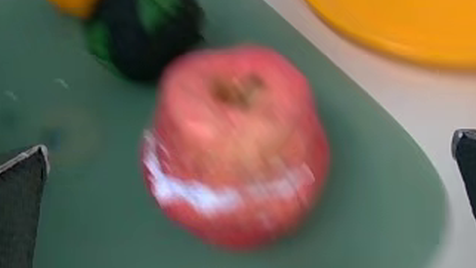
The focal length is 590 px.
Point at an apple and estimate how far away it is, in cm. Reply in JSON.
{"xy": [235, 142], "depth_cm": 21.0}
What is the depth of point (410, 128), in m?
0.294
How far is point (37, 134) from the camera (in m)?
0.306
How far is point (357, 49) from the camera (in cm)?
33.9
